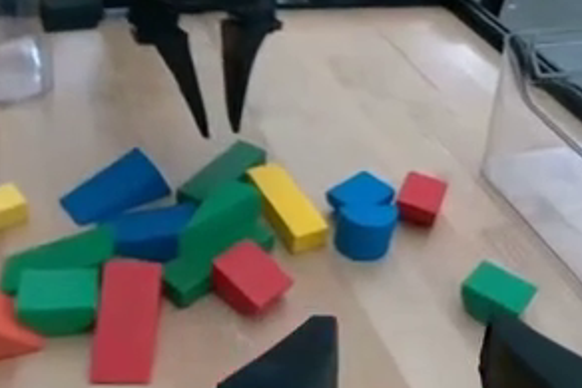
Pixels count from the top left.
Compared with 1 cm, is the red block located at [124, 343] wider?
yes

For the green block located at [58, 293] to reach the blue rectangular block located at [128, 184], which vertical direction in the image does it need to move?
up

Is the green block located at [58, 293] less than 2 cm wide from edge to edge?
no

How must the red block located at [124, 343] translate in the camera frame (left/right, up/down, forward/back) to arrive where the green block located at [58, 293] is? I need it in cm.
left by 4 cm, up by 2 cm, forward by 0 cm

Give the horizontal direction the blue rectangular block located at [128, 184] has to move in to be centred in the image.
right

